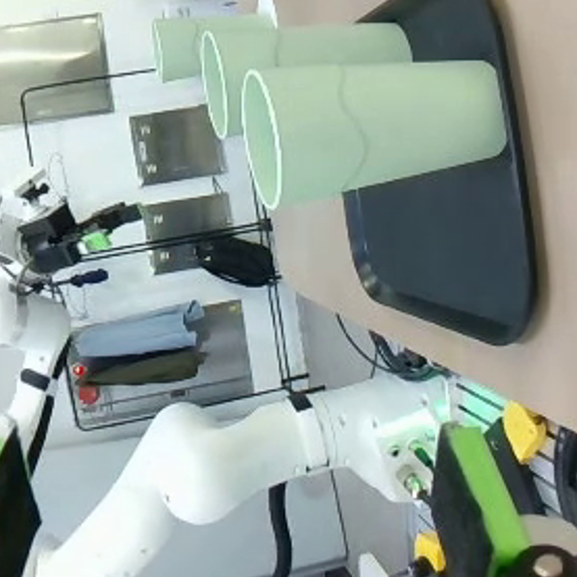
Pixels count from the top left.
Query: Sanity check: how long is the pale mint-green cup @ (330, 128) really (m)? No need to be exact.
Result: 0.17 m
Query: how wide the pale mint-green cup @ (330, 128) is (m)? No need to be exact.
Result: 0.07 m
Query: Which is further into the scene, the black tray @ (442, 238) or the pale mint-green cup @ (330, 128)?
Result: the black tray
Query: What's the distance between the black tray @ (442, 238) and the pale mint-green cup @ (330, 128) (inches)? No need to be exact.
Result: 8 in
